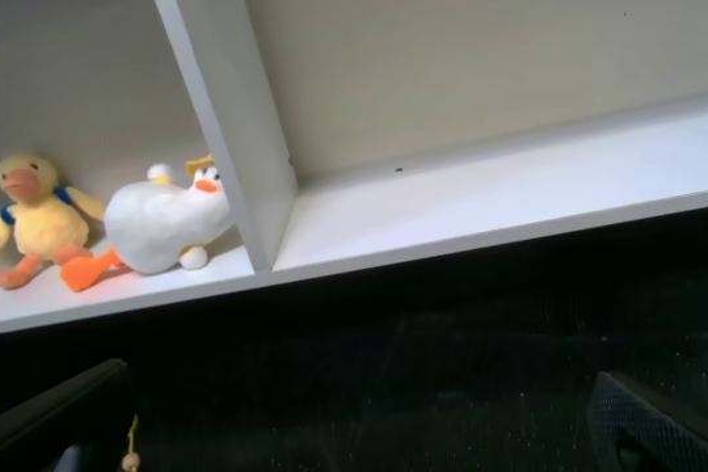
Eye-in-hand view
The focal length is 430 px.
Q1. If the white goose plush seen at <167, 218> were shoved sideways into the yellow duck plush seen at <42, 216>, which side of the white goose plush seen at <167, 218> would take the hit, right or left, as the camera sees it?
[A] left [B] right
A1. A

Q2. If the white goose plush seen at <167, 218> were exchanged with the yellow duck plush seen at <42, 216>, would the white goose plush seen at <167, 218> have to travel leftward in the camera's view?
[A] no [B] yes
A2. B

